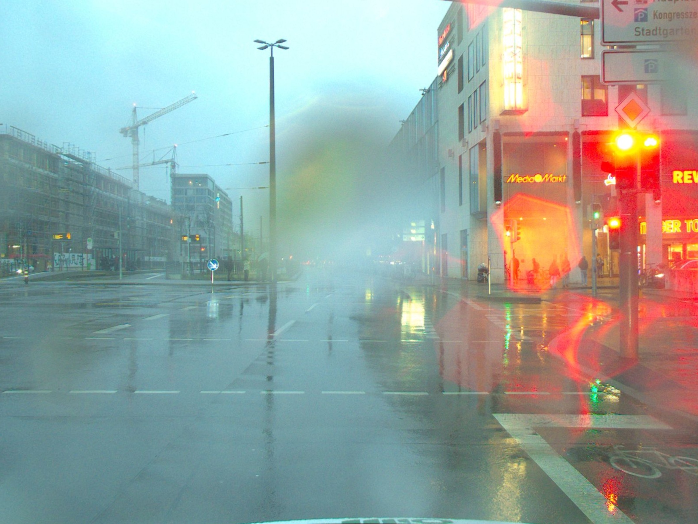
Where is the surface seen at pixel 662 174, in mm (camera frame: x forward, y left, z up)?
(44993, -20176, 5390)

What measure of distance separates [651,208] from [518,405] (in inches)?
1647

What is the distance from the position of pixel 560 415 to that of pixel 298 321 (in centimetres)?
1006

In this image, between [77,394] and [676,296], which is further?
[676,296]

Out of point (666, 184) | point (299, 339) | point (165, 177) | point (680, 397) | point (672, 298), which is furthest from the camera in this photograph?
point (666, 184)

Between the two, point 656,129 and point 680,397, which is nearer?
point 680,397

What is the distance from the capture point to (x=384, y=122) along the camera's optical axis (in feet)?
184

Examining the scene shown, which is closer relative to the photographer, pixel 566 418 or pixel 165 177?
pixel 566 418

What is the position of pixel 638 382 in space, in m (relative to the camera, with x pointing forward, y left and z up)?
(8.67, -3.58, -1.42)

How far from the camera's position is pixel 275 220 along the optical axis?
4567 cm

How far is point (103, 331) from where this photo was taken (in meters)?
13.9

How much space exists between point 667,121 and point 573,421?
43630mm

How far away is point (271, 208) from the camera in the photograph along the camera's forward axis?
45627mm

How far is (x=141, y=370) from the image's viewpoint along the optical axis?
9468mm

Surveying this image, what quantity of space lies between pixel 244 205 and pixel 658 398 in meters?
33.5

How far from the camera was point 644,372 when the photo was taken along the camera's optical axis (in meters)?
9.28

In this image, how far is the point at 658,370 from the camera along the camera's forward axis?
9.49 meters

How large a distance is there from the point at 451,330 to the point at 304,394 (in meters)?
50.5

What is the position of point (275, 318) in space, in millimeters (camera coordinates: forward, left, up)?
(45641, 4725, -3465)

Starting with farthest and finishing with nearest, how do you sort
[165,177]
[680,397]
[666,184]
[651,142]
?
[666,184], [651,142], [165,177], [680,397]

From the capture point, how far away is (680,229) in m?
50.6

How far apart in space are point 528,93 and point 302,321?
7.85 meters

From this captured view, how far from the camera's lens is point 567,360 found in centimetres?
1096
